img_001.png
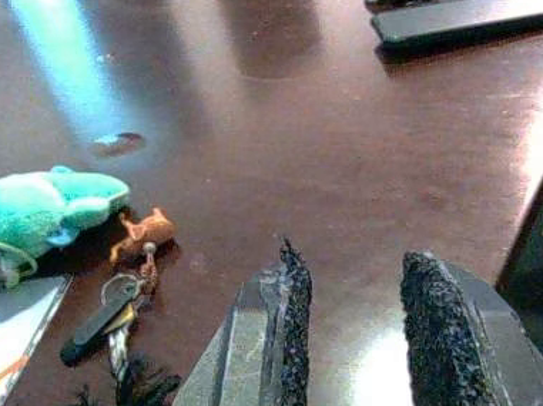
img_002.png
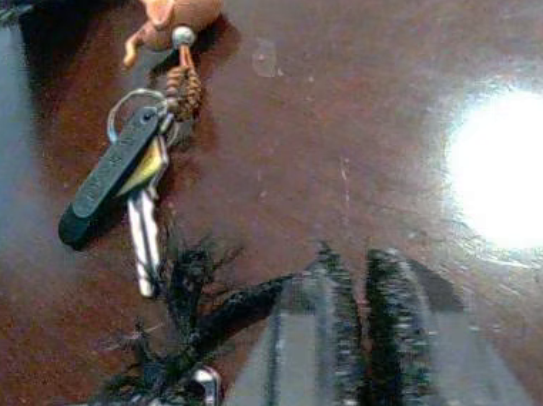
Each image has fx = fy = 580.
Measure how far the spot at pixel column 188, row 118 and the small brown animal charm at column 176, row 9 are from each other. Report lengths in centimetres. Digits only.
3.7
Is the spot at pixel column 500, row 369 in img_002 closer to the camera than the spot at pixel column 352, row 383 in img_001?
Yes
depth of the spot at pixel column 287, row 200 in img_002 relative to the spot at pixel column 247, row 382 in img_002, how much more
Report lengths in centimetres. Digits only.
6.7
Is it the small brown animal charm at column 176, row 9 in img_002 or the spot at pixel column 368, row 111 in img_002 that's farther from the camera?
small brown animal charm at column 176, row 9 in img_002
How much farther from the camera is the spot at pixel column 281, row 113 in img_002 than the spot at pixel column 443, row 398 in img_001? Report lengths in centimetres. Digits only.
8.4
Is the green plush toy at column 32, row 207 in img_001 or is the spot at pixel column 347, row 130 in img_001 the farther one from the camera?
spot at pixel column 347, row 130 in img_001
